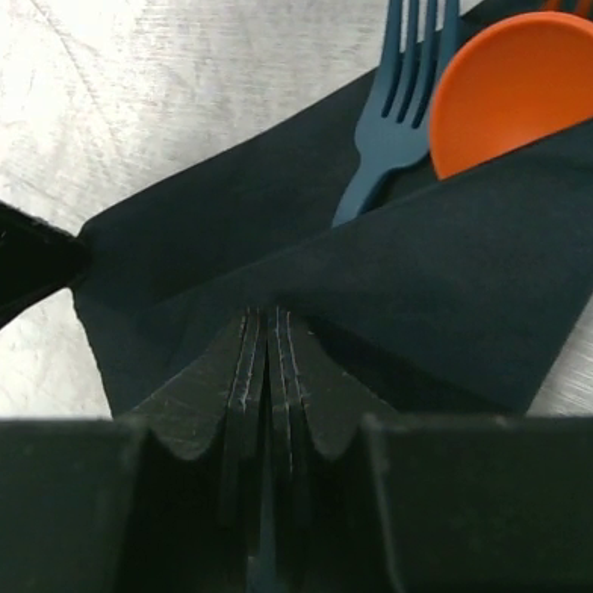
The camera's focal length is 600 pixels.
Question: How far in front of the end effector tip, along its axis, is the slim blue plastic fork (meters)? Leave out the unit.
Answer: 0.028

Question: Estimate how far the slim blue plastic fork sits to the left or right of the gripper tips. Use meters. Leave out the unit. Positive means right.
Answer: 0.032

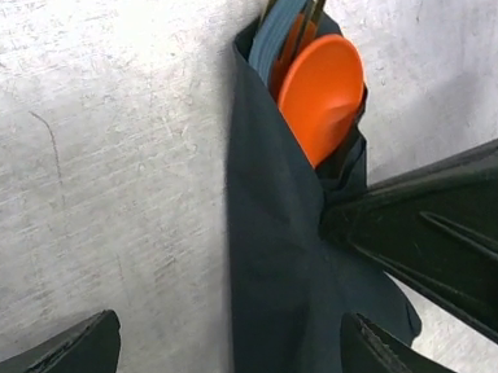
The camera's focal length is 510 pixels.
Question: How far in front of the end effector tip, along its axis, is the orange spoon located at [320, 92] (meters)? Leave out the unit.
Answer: 0.074

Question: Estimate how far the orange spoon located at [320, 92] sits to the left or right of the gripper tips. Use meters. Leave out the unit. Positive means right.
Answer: 0.030

